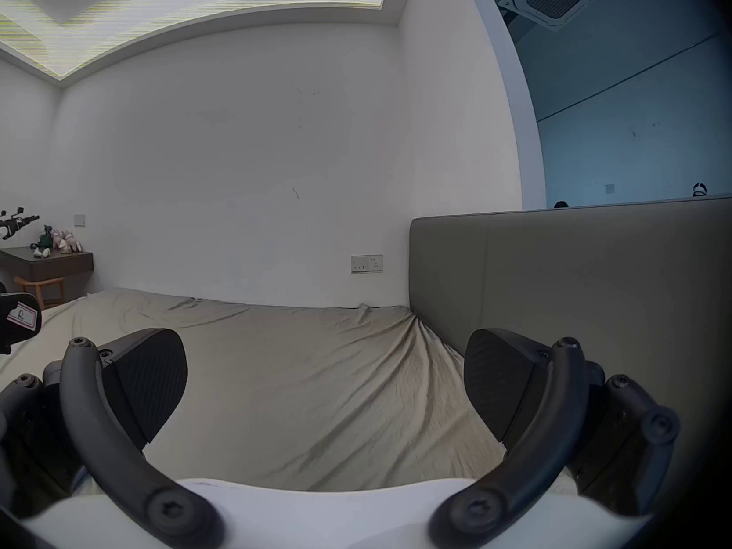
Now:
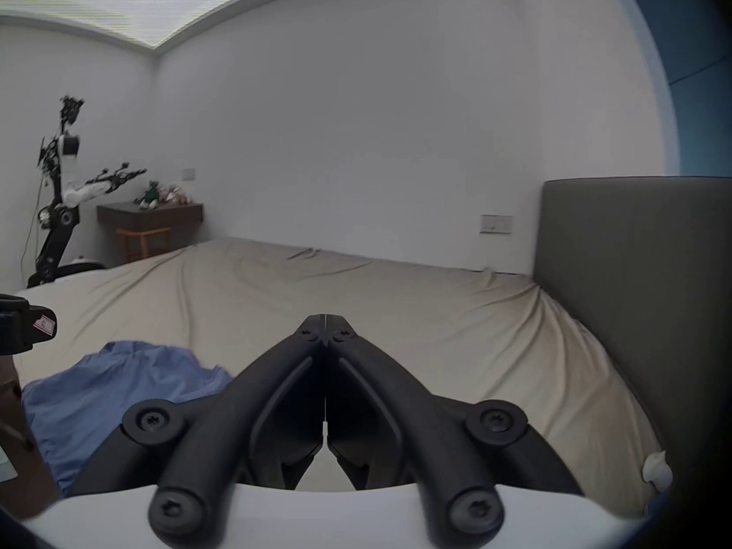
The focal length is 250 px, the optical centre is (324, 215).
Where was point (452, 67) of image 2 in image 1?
[323, 118]
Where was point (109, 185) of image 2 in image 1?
[6, 231]
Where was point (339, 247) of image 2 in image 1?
[219, 295]
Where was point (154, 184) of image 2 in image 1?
[48, 228]
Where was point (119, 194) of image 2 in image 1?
[16, 239]
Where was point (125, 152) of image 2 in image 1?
[23, 191]
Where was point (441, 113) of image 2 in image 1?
[309, 163]
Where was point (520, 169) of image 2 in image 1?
[388, 210]
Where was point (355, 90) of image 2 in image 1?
[231, 142]
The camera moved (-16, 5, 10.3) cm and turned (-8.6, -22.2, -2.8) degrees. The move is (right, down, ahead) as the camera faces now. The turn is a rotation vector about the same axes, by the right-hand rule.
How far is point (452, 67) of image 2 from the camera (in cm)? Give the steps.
Same point in image 1: (323, 118)
Lens distortion: too large to triangulate
Depth ≈ 109.2 cm
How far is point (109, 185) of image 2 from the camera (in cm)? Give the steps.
Same point in image 1: (6, 231)
Lens distortion: too large to triangulate
Depth ≈ 120.9 cm
